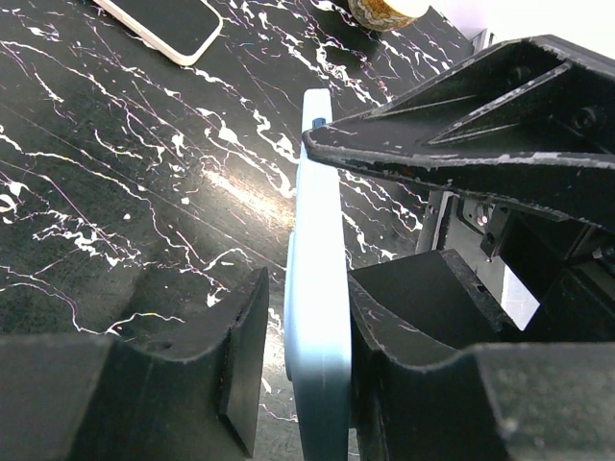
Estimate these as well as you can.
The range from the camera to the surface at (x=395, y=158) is 0.106 metres.
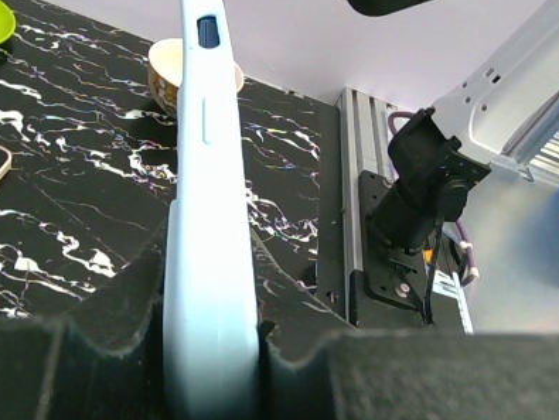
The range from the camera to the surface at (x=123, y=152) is 0.570 metres.
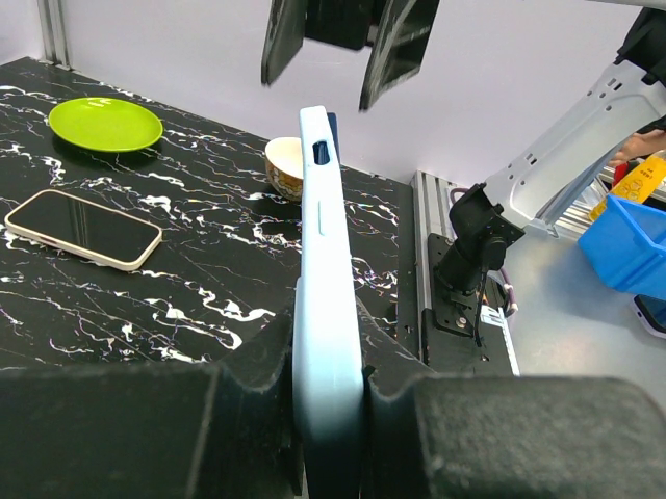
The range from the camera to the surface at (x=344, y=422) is 0.071 metres.
